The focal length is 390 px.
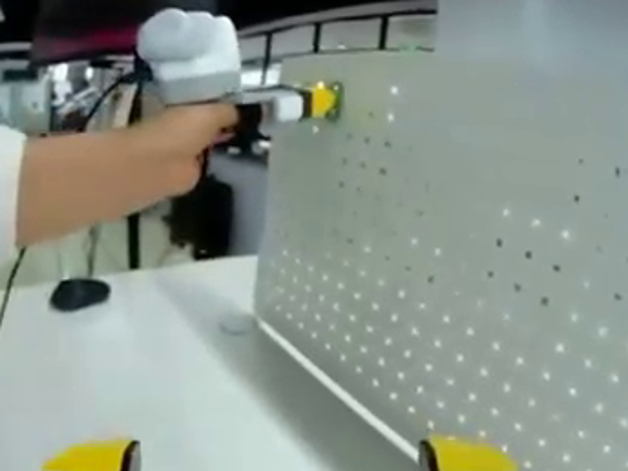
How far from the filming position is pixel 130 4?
0.645 m

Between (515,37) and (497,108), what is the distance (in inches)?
103.13

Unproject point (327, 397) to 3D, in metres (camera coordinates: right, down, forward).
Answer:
(0.018, 0.184, 0.415)

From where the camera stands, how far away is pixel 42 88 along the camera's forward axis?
4.056m

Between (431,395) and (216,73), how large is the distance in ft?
1.071

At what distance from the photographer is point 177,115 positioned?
26.3cm

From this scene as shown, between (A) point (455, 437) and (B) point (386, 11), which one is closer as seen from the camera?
(A) point (455, 437)

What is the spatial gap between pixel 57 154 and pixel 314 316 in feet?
1.072

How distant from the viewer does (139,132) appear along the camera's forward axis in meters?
0.256

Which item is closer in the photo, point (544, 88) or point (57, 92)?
point (544, 88)

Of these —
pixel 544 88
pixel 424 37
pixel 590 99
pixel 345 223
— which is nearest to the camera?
pixel 590 99

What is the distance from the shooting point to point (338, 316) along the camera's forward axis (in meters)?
0.417

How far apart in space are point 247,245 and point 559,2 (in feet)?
9.348

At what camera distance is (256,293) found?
21.52 inches

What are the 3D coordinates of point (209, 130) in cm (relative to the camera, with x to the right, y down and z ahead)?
(-7.9, -8.1, 28.1)

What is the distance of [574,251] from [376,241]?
7.38 inches

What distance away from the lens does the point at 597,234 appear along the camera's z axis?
210 millimetres

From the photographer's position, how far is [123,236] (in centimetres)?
293.2

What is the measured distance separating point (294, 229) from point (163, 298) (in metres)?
0.259

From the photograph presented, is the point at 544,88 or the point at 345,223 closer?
the point at 544,88

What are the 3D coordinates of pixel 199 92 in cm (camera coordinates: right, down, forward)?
(-8.2, -10.7, 26.3)

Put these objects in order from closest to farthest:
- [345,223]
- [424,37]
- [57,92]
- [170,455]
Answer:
[170,455], [345,223], [424,37], [57,92]

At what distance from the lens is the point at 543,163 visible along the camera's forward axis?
239mm
